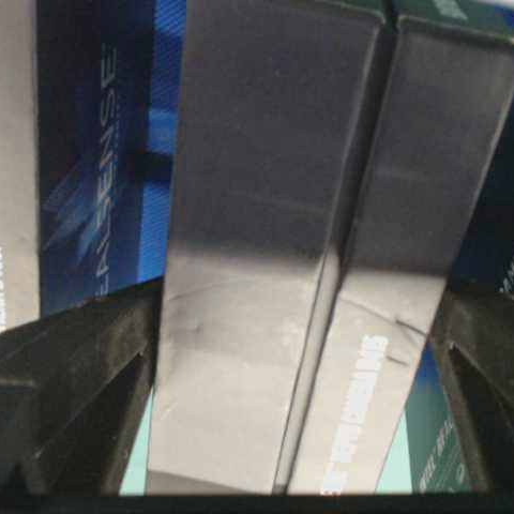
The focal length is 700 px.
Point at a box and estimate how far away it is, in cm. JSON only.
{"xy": [283, 77], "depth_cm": 11.1}
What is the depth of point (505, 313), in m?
0.118
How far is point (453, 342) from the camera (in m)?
0.139
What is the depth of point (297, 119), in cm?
11.5
